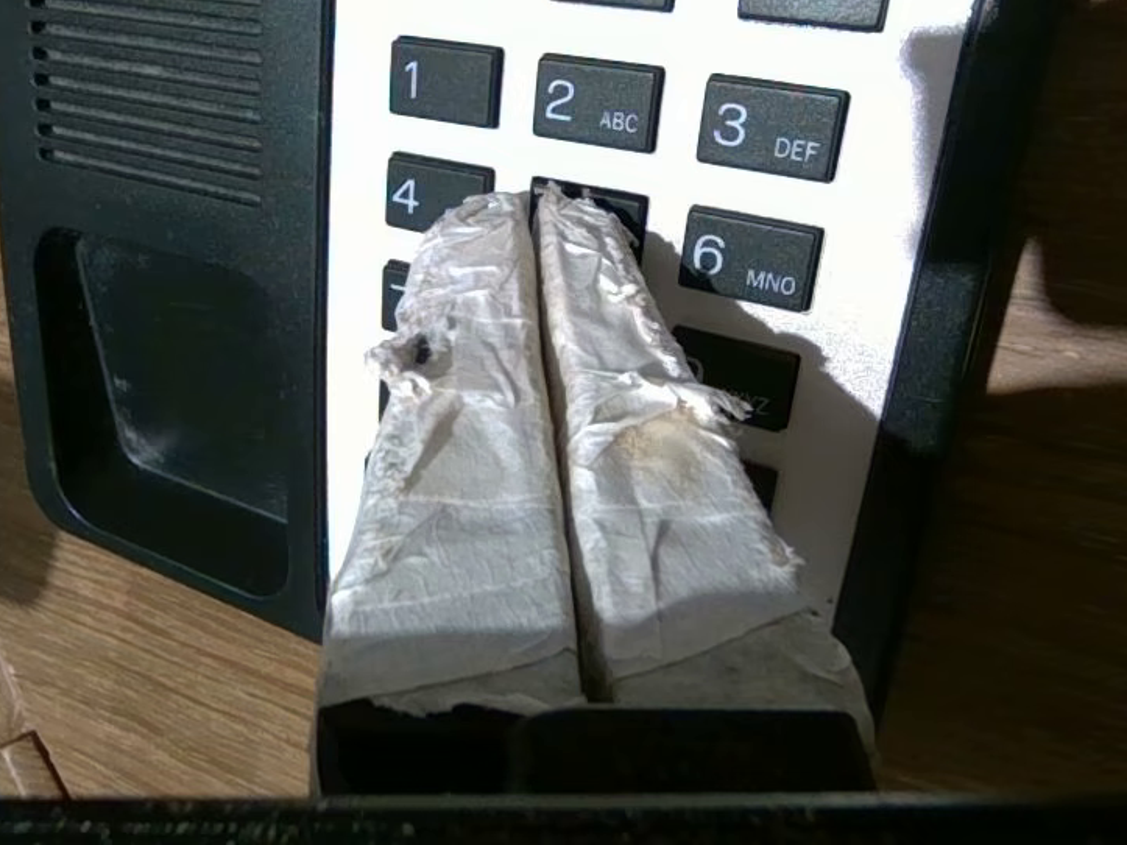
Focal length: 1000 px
range to the keys ... 11.6 cm
the keys span ... 1.5 cm
